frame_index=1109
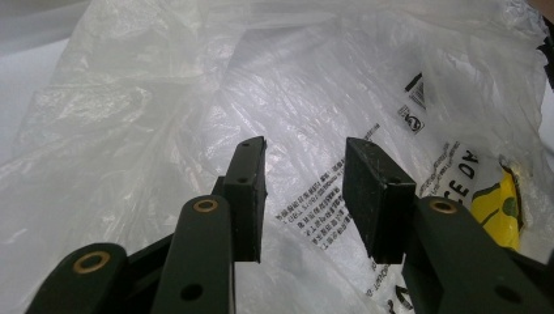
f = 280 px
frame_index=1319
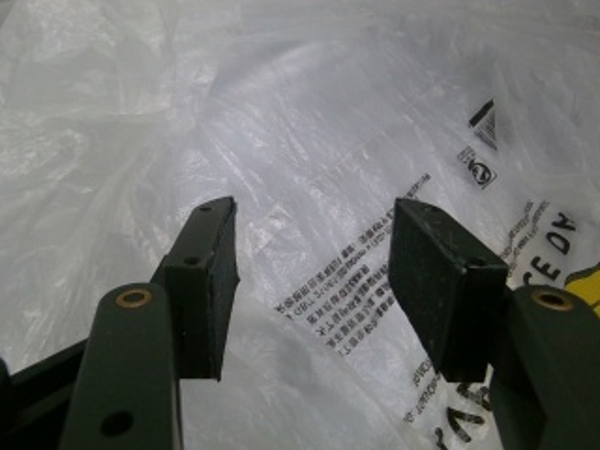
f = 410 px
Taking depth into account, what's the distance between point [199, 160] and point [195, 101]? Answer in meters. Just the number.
0.027

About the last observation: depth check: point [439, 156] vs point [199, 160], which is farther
point [439, 156]

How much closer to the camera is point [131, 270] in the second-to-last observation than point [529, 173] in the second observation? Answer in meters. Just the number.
0.170

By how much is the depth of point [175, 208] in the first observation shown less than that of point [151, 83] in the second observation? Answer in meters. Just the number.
0.031

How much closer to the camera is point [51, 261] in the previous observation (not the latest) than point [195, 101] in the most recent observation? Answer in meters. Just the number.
0.057

